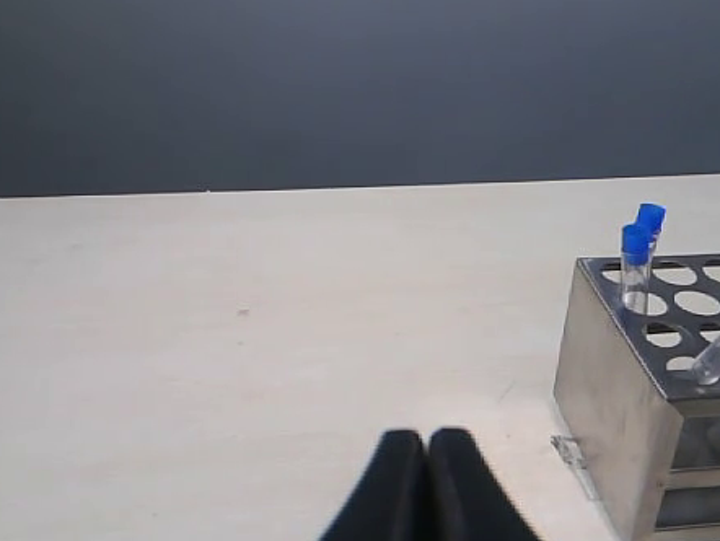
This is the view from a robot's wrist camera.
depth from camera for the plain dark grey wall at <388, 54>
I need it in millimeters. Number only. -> 924
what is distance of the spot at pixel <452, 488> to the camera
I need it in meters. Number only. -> 0.095
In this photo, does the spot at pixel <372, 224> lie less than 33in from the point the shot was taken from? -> Yep
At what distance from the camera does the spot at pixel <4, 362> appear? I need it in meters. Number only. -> 0.489
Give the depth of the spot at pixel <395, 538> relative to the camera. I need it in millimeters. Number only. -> 88
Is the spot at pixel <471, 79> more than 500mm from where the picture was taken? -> Yep
